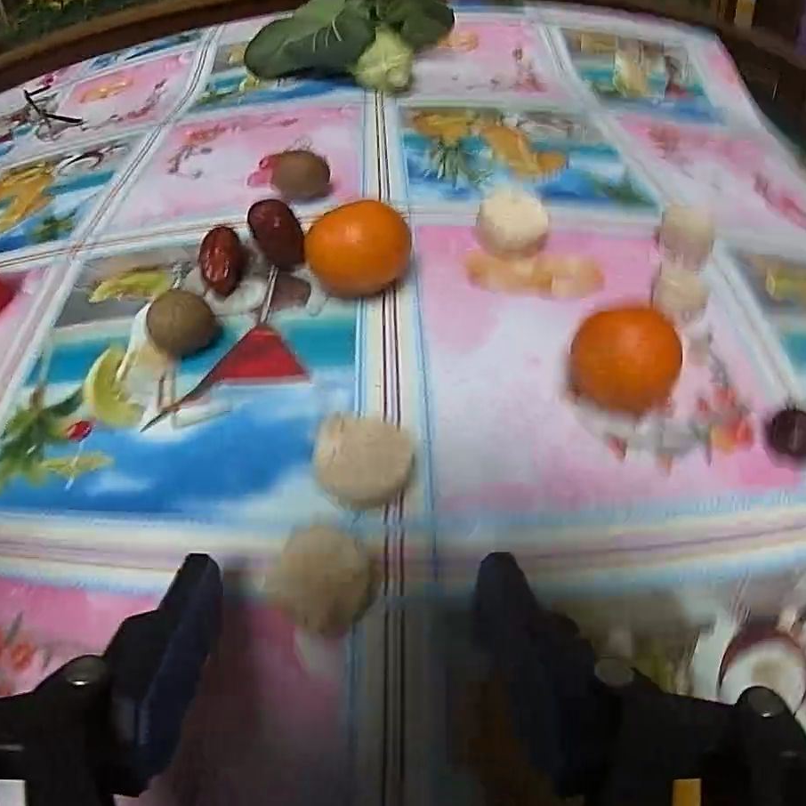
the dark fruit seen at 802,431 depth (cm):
12.0
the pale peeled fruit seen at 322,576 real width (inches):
0.9
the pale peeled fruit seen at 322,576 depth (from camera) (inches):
4.4
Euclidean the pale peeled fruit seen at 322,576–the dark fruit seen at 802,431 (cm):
14.3
